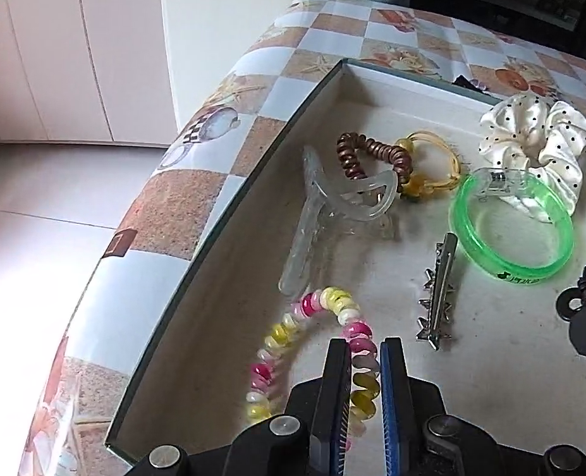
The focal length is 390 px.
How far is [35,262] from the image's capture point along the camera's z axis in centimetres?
89.6

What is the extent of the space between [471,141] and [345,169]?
0.110 m

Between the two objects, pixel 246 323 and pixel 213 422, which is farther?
pixel 246 323

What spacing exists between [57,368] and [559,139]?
0.320 metres

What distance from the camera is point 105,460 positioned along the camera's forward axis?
13.6cm

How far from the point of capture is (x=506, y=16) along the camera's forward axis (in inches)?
30.69

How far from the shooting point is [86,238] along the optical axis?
37.00 inches

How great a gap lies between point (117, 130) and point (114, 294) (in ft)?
3.264

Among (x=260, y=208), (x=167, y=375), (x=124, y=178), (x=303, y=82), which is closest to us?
(x=167, y=375)

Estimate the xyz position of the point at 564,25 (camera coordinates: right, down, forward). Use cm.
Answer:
(67.4, -57.6, 72.4)

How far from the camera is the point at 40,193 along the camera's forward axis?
1.038 meters

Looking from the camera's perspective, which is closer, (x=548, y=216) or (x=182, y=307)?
(x=182, y=307)

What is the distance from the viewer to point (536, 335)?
165 millimetres

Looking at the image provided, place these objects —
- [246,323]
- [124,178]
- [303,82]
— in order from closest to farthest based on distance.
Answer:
[246,323]
[303,82]
[124,178]

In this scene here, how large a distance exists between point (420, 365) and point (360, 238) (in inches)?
2.94

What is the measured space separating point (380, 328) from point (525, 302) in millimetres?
83

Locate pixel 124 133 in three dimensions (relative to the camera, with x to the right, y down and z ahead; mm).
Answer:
(-499, -297, 1031)

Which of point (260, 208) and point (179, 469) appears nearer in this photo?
point (179, 469)

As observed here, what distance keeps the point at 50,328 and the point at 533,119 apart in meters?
0.984

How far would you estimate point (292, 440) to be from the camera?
0.250 ft

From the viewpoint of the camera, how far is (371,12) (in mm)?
465

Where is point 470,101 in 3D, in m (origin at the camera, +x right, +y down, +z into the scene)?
(0.130, -0.105, 0.259)

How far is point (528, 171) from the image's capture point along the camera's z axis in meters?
0.218
